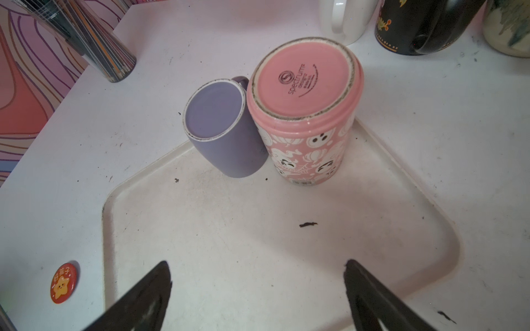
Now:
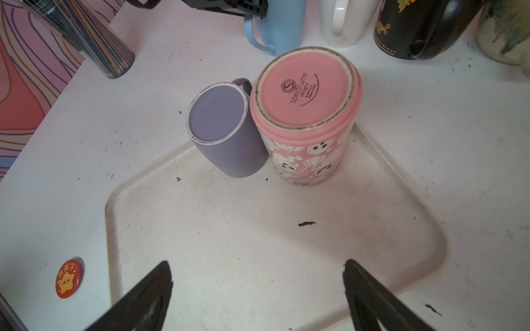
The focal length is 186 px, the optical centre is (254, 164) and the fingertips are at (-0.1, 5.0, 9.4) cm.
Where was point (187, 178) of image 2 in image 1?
[185, 179]
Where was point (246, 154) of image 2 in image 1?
[245, 152]
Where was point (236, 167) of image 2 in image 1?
[235, 166]
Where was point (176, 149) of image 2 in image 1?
[174, 150]
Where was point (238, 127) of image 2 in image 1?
[236, 122]
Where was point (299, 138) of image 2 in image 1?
[298, 129]
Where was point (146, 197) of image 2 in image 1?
[144, 199]
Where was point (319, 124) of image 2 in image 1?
[318, 114]
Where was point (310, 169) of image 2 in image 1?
[311, 165]
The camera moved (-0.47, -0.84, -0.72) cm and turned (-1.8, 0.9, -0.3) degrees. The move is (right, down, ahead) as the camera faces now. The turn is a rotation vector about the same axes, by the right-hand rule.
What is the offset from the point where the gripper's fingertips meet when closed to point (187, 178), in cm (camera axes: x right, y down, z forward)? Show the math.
Same point in image 1: (185, 179)
Lens distortion: small
Without the rotation = (185, 179) rotated by (1.8, -0.9, 0.3) degrees = (182, 173)
Parallax in x = 182 - 187 = -5 px, too small to triangulate
Depth by eye ≈ 28.5 cm
Right of the camera = (x - centre x) · depth / focal length = (187 - 254) · 28.5 / 186 = -10.3 cm
Down from the camera = (y - centre y) · depth / focal length = (178 - 164) · 28.5 / 186 = 2.1 cm
Offset = (right, down, depth) - fingertips = (-10.3, 2.1, 28.5) - (-0.1, 5.0, 9.4) = (-10.2, -2.9, 19.1) cm
Between the fingers? no
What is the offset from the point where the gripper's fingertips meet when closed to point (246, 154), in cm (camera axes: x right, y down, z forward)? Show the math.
Same point in image 1: (245, 152)
Lens distortion: small
Without the rotation = (245, 152) rotated by (1.8, -0.9, 0.3) degrees = (242, 146)
Parallax in y = 146 - 154 = -8 px, too small to triangulate
Depth by eye ≈ 21.4 cm
Right of the camera = (x - centre x) · depth / focal length = (246 - 254) · 21.4 / 186 = -0.9 cm
Down from the camera = (y - centre y) · depth / focal length = (154 - 164) · 21.4 / 186 = -1.2 cm
Offset = (right, down, depth) - fingertips = (-0.9, -1.2, 21.4) - (-0.1, 5.0, 9.4) = (-0.8, -6.2, 12.0) cm
Between the fingers? no
